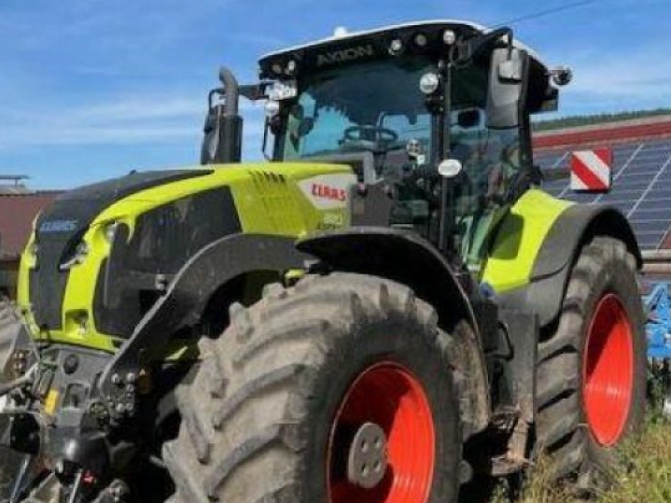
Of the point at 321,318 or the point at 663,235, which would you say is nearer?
the point at 321,318

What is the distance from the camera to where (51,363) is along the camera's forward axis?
4009 millimetres

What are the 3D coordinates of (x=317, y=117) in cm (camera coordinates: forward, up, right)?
(559, 75, -10)

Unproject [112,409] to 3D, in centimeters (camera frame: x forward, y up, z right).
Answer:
(370, -58, -83)

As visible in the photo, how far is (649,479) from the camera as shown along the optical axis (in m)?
5.19

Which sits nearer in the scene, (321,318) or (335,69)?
(321,318)

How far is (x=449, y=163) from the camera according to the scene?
16.0 ft

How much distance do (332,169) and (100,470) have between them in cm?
190

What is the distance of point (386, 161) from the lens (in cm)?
517

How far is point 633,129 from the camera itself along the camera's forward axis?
19.0 meters

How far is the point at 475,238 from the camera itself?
5490 millimetres

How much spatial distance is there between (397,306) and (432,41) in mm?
1658

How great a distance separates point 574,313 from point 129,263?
262 cm

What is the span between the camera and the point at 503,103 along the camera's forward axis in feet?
15.7

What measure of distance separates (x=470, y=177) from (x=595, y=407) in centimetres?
166

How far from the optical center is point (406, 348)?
4094 millimetres

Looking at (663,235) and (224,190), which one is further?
(663,235)

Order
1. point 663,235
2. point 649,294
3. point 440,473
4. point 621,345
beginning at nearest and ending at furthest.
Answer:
1. point 440,473
2. point 621,345
3. point 649,294
4. point 663,235

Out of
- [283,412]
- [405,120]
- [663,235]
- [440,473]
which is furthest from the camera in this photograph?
[663,235]

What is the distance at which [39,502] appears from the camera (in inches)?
152

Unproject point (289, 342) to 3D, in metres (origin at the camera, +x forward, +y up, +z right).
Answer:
(3.63, -0.33, -0.17)

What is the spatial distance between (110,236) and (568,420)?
2.68 meters

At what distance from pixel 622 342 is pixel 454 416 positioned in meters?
2.30
